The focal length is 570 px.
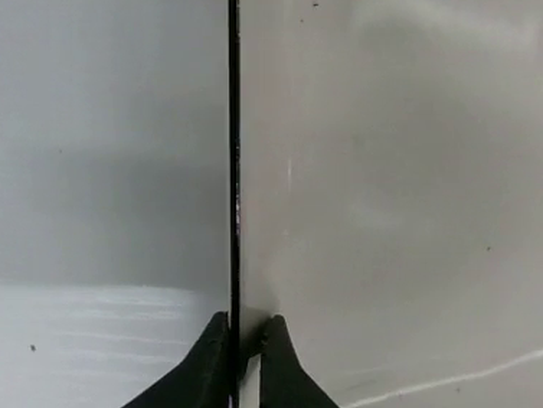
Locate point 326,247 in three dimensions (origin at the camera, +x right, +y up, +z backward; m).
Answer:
(0.016, -0.013, -0.163)

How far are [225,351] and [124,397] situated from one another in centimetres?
6.9

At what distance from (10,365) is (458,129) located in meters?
0.138

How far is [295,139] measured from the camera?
5.67 inches

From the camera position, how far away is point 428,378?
8.13 inches

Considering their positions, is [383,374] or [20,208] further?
[383,374]

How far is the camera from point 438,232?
173mm

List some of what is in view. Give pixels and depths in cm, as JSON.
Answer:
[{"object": "white rounded-rectangle plate", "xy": [447, 201], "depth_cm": 16.8}]

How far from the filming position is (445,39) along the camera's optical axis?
14.3cm

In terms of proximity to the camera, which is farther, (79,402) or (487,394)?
(487,394)

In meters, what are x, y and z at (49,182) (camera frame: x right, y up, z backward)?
(-0.051, 0.005, -0.129)

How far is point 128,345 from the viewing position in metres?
0.158

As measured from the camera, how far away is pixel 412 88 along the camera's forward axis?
0.147m

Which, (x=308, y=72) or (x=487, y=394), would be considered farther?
(x=487, y=394)

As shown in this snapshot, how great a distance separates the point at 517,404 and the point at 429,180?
0.128m

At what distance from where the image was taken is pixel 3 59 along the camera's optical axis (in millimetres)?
115

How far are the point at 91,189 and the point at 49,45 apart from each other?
0.033 metres

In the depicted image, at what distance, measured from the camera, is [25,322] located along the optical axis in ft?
0.474
